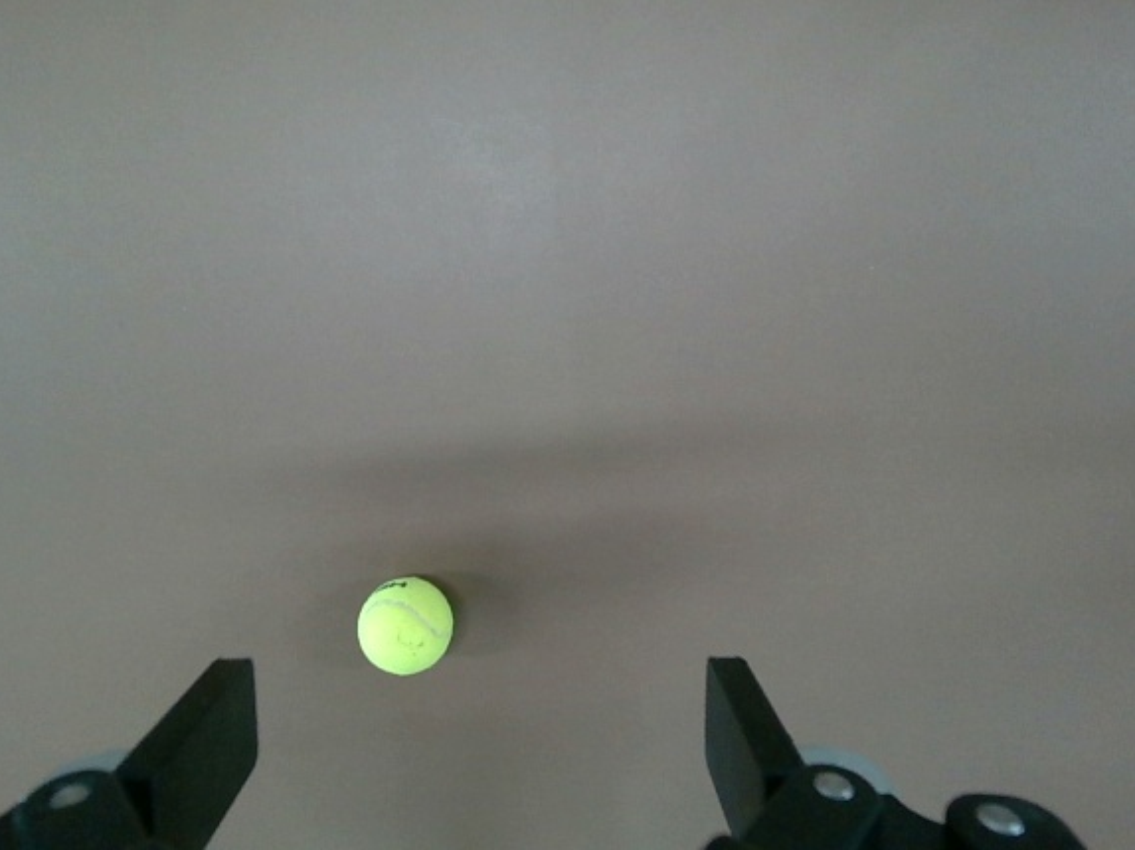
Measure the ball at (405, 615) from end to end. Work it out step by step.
Real span ≈ 7.2 cm
Edges: (405, 578), (405, 677)
Apparent span = 677 - 578 = 99 px
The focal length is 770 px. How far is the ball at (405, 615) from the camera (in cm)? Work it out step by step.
Distance = focal length · real span / apparent span = 770 · 7.2 / 99 = 56.0 cm
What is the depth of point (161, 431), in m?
0.583
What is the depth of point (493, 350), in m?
0.577
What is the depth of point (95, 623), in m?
0.604
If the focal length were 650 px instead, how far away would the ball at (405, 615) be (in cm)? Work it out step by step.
Distance = focal length · real span / apparent span = 650 · 7.2 / 99 = 47.3 cm
